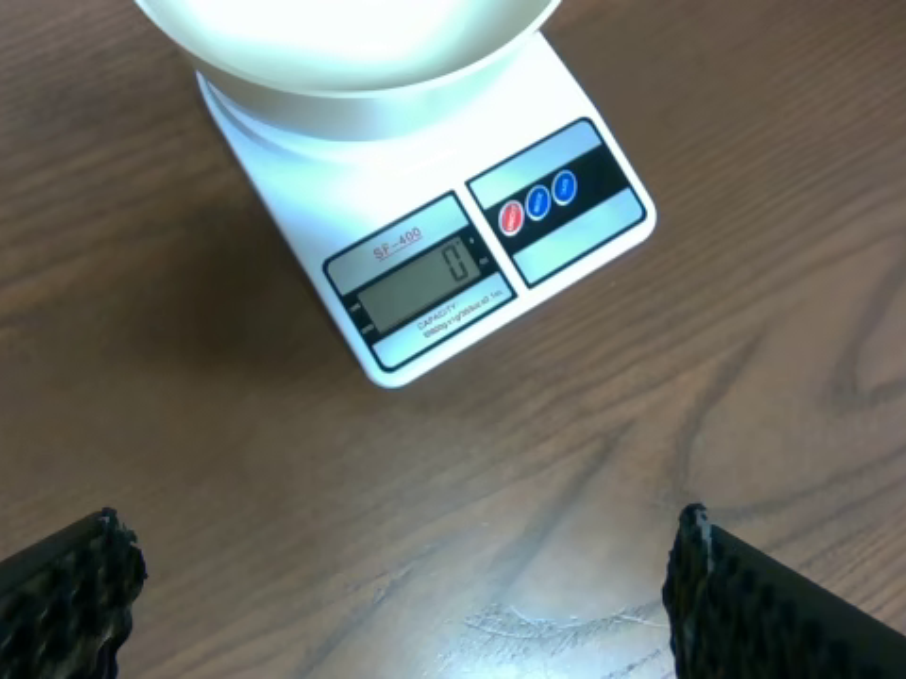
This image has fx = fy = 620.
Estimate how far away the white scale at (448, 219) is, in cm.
28.5
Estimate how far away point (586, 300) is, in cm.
28.2
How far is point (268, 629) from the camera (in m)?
0.25
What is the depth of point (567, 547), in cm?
26.0
